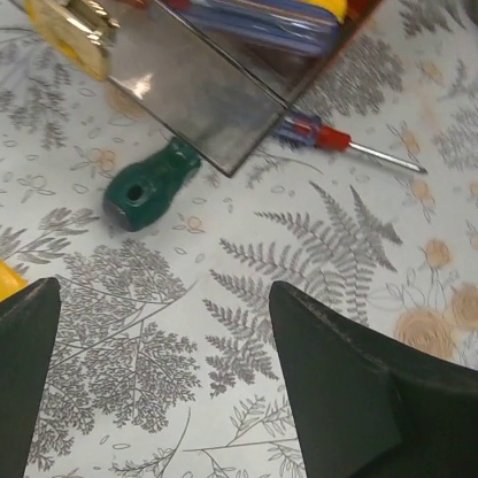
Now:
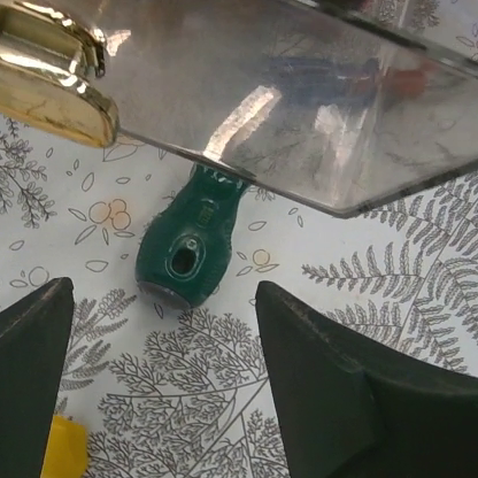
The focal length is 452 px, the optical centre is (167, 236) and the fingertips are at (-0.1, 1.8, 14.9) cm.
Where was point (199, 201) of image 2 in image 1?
[160, 163]
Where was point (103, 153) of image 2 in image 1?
[112, 117]
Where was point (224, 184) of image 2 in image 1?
[181, 158]
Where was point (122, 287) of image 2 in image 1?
[92, 209]
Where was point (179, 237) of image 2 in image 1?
[138, 177]
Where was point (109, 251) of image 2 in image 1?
[92, 182]
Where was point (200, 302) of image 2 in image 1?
[139, 229]
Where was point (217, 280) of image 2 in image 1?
[154, 218]
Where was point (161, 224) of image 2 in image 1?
[130, 169]
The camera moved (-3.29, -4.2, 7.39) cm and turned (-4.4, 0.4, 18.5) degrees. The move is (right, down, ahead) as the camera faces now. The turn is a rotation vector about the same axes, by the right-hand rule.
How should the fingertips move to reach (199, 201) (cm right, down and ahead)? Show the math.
Same point in image 1: (160, 163)
Lens distortion: small
Without the rotation = (160, 163) rotated by (4.4, -0.4, -18.5) degrees = (128, 134)
Shift in x = 128 - 199 = -71 px
Pixels from centre = 128 - 167 = -39 px
Depth = (focal length · move right - pixels from centre · move ahead) / shift = (452 · (-3.29) - (-39) · 7.39) / (-71) = (-1487.08 - (-288.21)) / (-71) = -1198.87 / (-71) = 16.9 cm
Right of the camera = (x - centre x) · depth / focal length = (199 - 167) · 16.9 / 452 = 1.2 cm
Down from the camera = (y - centre y) · depth / focal length = (201 - 236) · 16.9 / 452 = -1.3 cm
From the fingertips = (right, down, depth) - fingertips = (1.2, -1.3, 16.9) - (-0.1, 1.8, 14.9) = (1.3, -3.1, 2.0) cm
Between the fingers? no
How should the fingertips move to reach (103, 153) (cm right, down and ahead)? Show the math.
Same point in image 1: (112, 117)
Lens distortion: small
Without the rotation = (112, 117) rotated by (4.4, -0.4, -18.5) degrees = (66, 104)
Shift in y = 104 - 153 = -49 px
Pixels from centre = 104 - 236 = -132 px
Depth = (focal length · move down - pixels from centre · move ahead) / shift = (452 · (-4.2) - (-132) · 7.39) / (-49) = (-1898.4 - (-975.48)) / (-49) = -922.92 / (-49) = 18.8 cm
Right of the camera = (x - centre x) · depth / focal length = (103 - 167) · 18.8 / 452 = -2.7 cm
Down from the camera = (y - centre y) · depth / focal length = (153 - 236) · 18.8 / 452 = -3.5 cm
From the fingertips = (right, down, depth) - fingertips = (-2.7, -3.5, 18.8) - (-0.1, 1.8, 14.9) = (-2.6, -5.3, 3.9) cm
Between the fingers? no
